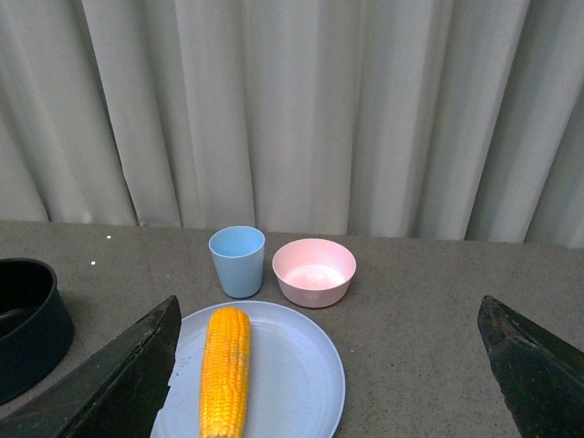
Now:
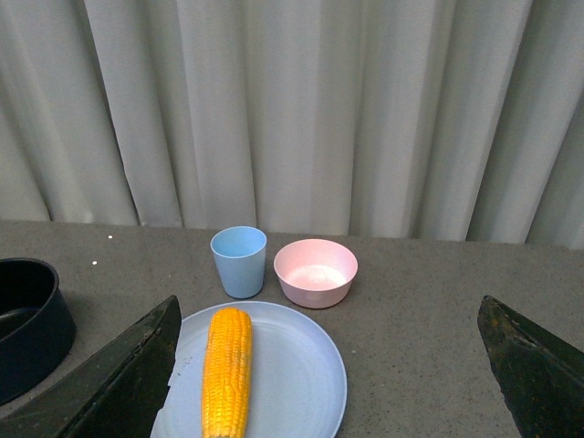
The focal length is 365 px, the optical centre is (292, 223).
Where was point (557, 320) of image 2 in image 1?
[556, 319]
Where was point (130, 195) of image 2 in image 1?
[128, 195]
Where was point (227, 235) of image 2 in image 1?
[226, 235]
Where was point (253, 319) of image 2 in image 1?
[251, 319]
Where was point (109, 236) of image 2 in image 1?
[108, 236]
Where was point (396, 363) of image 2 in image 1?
[394, 362]
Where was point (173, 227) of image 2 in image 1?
[172, 227]
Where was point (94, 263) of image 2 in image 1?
[93, 263]
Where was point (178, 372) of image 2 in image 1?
[176, 372]
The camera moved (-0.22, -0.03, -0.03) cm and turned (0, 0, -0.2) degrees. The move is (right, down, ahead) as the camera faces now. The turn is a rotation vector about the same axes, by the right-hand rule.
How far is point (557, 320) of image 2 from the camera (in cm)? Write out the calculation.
In image 1: (556, 319)
Lens distortion: small
Corrected for the turn = (556, 319) rotated by (0, 0, 0.2) degrees = (556, 320)
Shift in x = 556 - 557 = -1 px, too small to triangulate
Depth ≈ 48.3 cm
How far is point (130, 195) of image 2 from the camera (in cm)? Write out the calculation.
In image 1: (128, 195)
Lens distortion: small
Corrected for the turn = (128, 195) rotated by (0, 0, 0.2) degrees = (128, 194)
Shift in x = 128 - 130 = -2 px, too small to triangulate
Depth ≈ 67.5 cm
